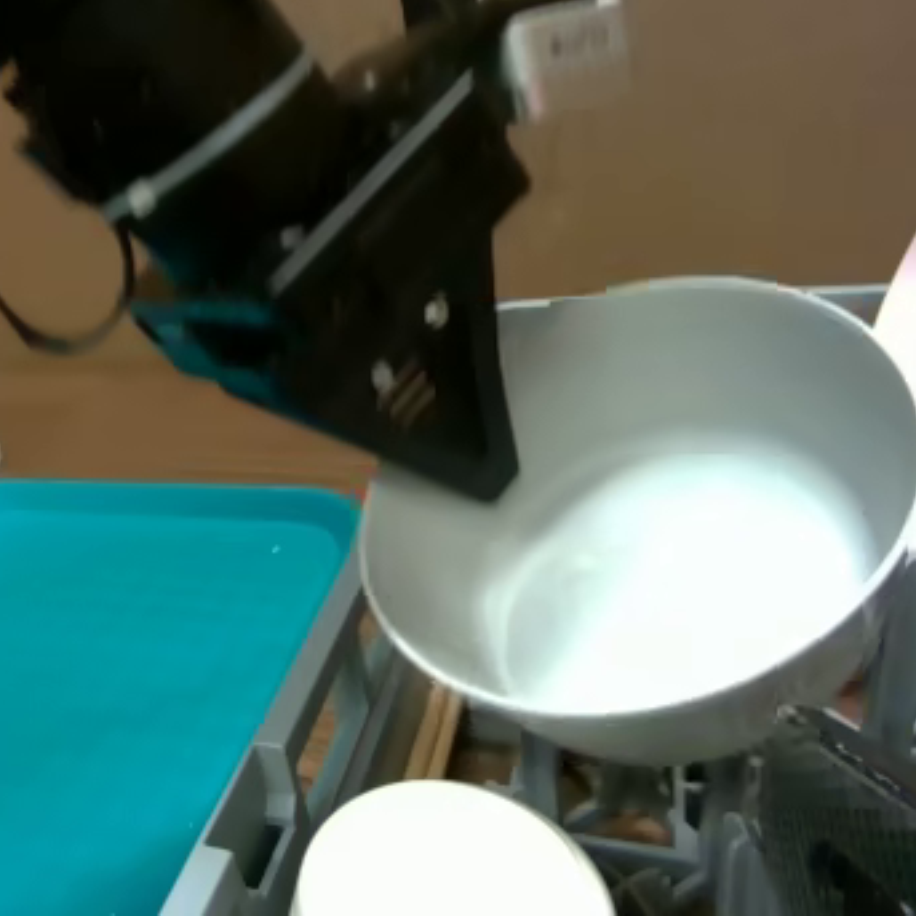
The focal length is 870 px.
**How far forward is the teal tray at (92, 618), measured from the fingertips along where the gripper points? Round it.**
That'd be 29 centimeters.

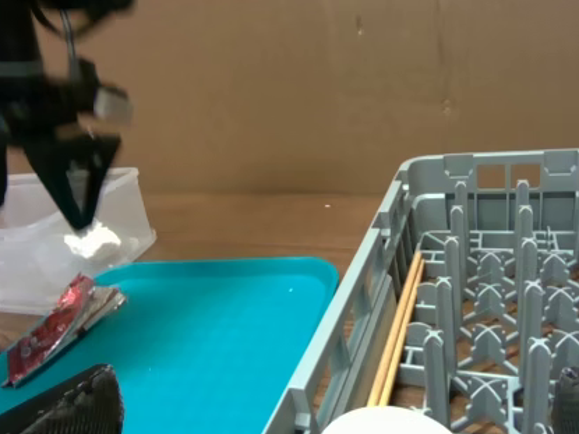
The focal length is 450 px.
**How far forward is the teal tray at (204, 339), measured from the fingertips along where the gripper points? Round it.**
That'd be 26 centimeters.

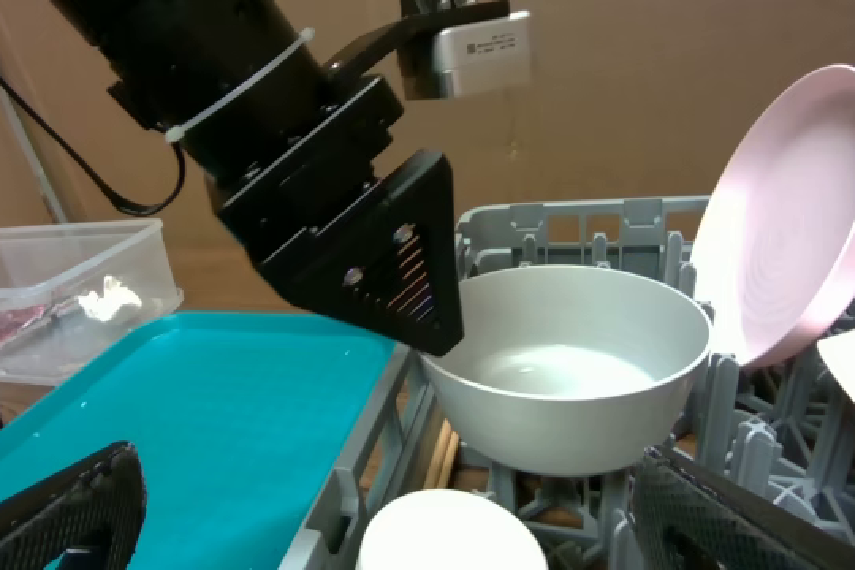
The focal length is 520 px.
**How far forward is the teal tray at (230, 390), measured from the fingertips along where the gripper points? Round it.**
That'd be 29 centimeters.

